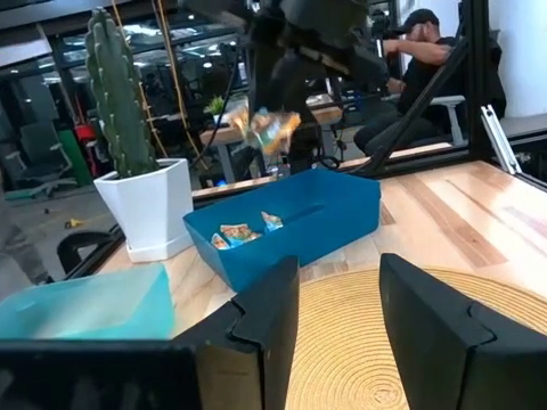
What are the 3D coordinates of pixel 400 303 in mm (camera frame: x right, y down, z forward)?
(30, 23, 84)

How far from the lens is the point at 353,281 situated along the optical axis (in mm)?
428

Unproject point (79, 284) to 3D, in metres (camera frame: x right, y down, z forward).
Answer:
(-0.225, 0.092, 0.449)

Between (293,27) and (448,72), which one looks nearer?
(293,27)

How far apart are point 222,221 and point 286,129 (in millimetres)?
328

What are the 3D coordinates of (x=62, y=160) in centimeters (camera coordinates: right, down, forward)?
(-234.5, -50.2, 433.7)

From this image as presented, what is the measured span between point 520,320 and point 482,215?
23.0 centimetres

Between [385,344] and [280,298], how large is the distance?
11.34 inches

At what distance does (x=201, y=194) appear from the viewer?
0.88 metres

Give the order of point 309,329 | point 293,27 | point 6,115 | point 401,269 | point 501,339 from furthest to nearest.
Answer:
point 6,115, point 309,329, point 293,27, point 401,269, point 501,339

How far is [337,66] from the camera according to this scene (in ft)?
1.13

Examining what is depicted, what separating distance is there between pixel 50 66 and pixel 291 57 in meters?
4.59

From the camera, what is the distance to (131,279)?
1.452 ft

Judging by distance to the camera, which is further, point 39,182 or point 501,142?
point 39,182

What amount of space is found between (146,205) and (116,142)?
103 millimetres

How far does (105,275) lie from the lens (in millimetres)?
449

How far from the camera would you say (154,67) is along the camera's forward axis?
3.98 metres

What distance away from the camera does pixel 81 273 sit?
0.61m

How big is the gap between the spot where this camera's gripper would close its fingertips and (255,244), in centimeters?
34.2

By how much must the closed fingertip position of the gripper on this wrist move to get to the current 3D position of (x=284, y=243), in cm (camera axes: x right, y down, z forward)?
(-0.6, 2.8, 35.9)

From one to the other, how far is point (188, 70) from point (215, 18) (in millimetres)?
3917

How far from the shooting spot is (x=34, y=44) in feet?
13.12

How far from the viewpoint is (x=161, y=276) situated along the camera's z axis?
0.42m

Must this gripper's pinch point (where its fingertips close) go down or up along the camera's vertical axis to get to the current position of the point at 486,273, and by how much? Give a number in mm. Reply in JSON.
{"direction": "down", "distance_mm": 56}

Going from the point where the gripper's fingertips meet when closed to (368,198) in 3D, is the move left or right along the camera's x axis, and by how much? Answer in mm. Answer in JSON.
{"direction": "right", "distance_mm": 116}

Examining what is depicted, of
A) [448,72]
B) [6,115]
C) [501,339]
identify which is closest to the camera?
[501,339]

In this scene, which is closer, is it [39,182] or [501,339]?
[501,339]
